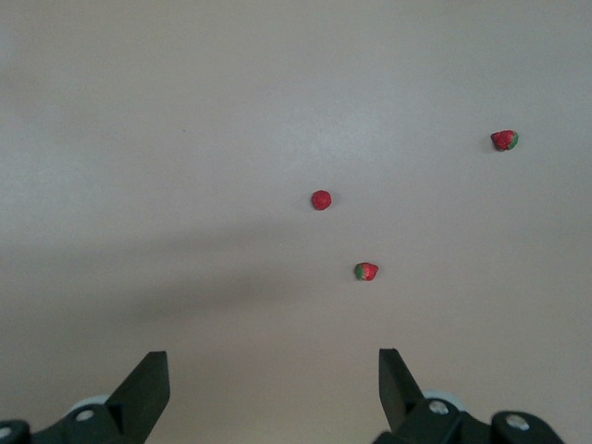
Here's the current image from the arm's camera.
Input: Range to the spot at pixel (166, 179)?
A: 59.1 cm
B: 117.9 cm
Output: A
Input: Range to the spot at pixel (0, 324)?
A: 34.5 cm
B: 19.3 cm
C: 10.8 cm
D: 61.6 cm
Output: D
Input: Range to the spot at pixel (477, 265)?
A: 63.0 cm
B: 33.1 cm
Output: A
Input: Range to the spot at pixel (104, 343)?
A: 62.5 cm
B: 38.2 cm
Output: A
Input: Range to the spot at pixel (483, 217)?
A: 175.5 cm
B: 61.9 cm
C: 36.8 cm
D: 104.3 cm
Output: B
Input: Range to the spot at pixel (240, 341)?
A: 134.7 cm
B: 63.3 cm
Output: B
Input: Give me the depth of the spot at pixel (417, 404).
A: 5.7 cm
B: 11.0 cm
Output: B
